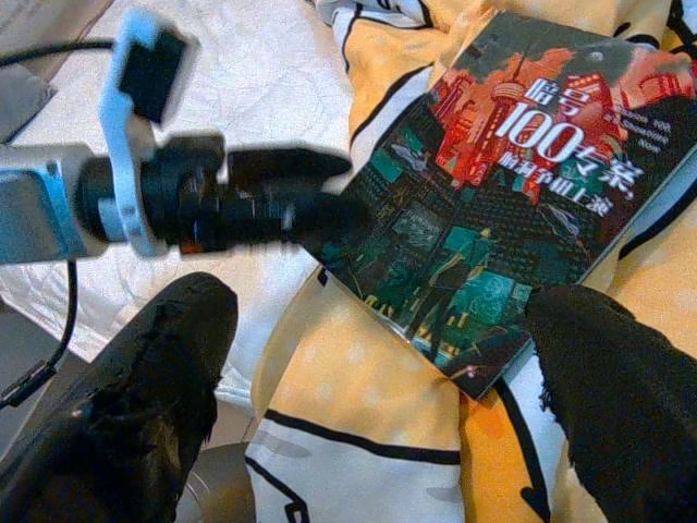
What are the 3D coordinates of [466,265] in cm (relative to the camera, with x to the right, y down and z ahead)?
(6.4, 0.3, 23.8)

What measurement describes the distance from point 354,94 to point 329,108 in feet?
0.222

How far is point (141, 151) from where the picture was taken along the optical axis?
0.211 m

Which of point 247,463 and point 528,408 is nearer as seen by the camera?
point 528,408

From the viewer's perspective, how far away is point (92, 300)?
554 mm

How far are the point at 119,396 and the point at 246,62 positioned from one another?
600mm

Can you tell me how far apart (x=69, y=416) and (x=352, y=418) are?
0.198m

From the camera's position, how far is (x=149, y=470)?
0.064 m

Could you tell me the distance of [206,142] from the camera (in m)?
0.231

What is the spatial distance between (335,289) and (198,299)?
7.41 inches

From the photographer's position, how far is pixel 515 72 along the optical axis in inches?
10.36

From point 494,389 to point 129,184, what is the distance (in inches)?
7.91

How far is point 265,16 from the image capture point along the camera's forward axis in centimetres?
61.6

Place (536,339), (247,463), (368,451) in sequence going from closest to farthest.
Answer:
1. (536,339)
2. (368,451)
3. (247,463)

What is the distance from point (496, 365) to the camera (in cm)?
21.6

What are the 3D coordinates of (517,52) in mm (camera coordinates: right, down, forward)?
(102, -125, 266)

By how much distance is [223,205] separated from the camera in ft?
0.689

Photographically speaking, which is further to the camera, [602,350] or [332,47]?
[332,47]

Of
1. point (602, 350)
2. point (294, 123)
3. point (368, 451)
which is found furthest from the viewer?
point (294, 123)

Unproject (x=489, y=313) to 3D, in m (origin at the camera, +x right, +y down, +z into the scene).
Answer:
(0.072, 0.027, 0.226)

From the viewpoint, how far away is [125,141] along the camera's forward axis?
20.1 cm

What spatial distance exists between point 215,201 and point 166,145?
4.3 cm

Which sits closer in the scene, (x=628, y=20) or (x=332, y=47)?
(x=628, y=20)
